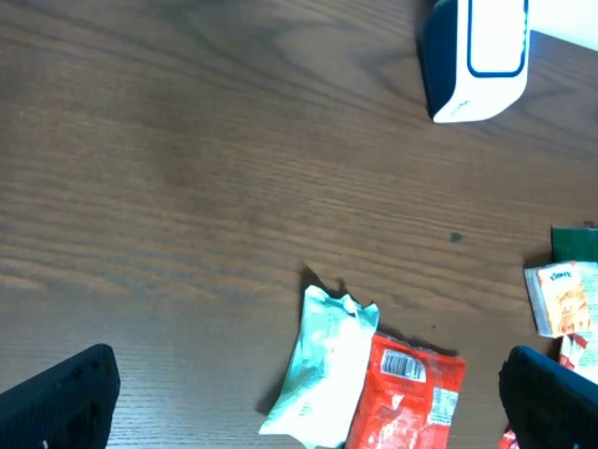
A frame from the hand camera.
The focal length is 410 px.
Operator: What is the depth separation between pixel (435, 152) and pixel (566, 117), the farther of the two?
Robot: From the viewpoint, pixel (566, 117) is farther than pixel (435, 152) by approximately 6.6 cm.
Operator: What is the depth separation between pixel (92, 201) and pixel (425, 150), the farther of the two?
Robot: From the viewpoint, pixel (425, 150) is farther than pixel (92, 201) by approximately 10.2 cm.
Operator: What is the depth separation between pixel (204, 168) and pixel (447, 275), the farther of the two?
Robot: From the viewpoint, pixel (447, 275) is farther than pixel (204, 168) by approximately 6.0 cm.
